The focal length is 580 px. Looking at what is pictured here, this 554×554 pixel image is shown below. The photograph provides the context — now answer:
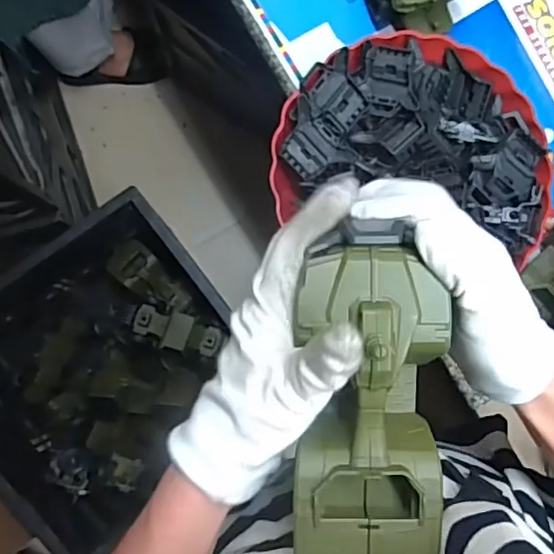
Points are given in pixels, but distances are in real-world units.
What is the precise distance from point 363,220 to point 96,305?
0.992 meters

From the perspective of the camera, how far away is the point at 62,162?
1097mm

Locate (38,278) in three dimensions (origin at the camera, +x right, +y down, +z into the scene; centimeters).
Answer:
(-40.8, 1.1, 107.7)

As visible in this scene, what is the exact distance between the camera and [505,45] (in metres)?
0.574

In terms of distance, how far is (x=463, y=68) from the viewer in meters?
0.531

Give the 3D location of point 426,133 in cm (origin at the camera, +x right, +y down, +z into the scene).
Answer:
(13.1, -12.1, 50.1)

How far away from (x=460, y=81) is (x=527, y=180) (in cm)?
11.1

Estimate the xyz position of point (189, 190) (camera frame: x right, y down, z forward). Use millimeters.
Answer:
(-182, -182, 1337)

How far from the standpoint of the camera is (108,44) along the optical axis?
1155 millimetres

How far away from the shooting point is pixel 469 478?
1.217 feet

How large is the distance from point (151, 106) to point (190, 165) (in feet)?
0.449

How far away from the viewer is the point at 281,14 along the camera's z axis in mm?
575

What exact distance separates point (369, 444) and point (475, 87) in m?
0.372

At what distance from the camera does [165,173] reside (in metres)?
1.322

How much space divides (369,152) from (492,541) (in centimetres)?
36.6

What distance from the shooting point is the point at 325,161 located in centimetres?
51.6

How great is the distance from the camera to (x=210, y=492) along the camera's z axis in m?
0.302
